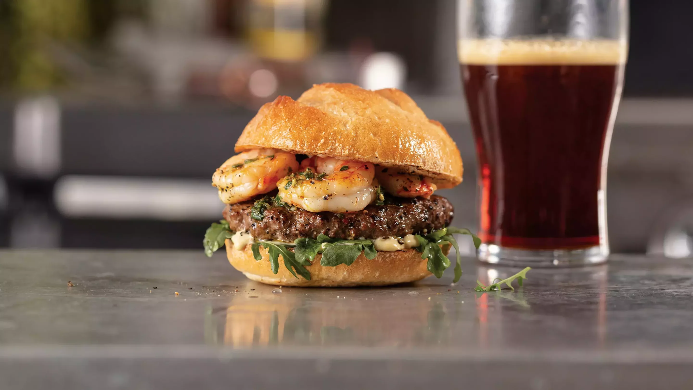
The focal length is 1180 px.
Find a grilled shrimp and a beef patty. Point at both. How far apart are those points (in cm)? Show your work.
Grilled shrimp: pixel (330, 186), depth ≈ 52.4 cm
Beef patty: pixel (342, 222), depth ≈ 53.4 cm
Gap across the image ≈ 1.7 cm
Depth gap = 53.4 - 52.4 = 1.0 cm
Straight-line distance = √(gap across the image² + depth gap²) = √(1.7² + 1.0²) = 2.0 cm
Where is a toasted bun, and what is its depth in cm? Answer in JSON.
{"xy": [336, 275], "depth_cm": 53.6}
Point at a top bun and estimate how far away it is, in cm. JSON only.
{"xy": [356, 130], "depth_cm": 52.6}
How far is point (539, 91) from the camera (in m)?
0.614
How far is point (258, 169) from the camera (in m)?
0.541
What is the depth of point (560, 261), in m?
0.623
